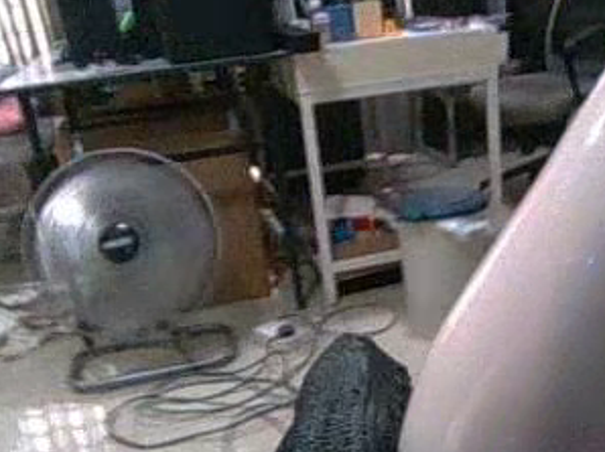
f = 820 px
The spot at pixel (435, 398) is at a depth of 6.9 cm.
The Euclidean distance from the spot at pixel (577, 223) to the spot at pixel (502, 333) measures 1.1 cm.
The camera sees the spot at pixel (492, 309) at a depth of 6.8 cm.
Between the spot at pixel (539, 410) and the spot at pixel (435, 398), the distance is 1.1 cm.
The range from the camera to the spot at pixel (498, 349) is 6.5 cm.
The camera is separated from the spot at pixel (356, 450) by 7.2 cm.
